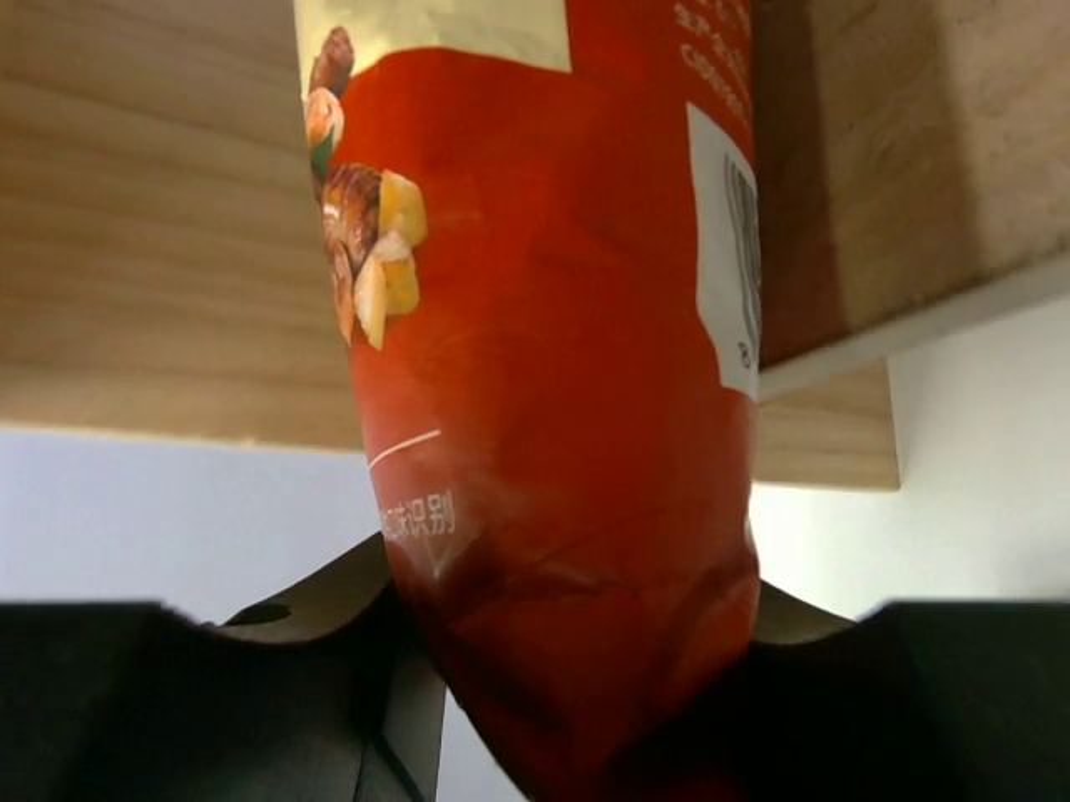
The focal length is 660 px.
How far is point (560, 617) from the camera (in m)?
0.067
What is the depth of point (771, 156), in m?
0.131
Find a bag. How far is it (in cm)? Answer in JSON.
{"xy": [532, 166], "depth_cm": 6.8}
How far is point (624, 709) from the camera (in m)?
0.066
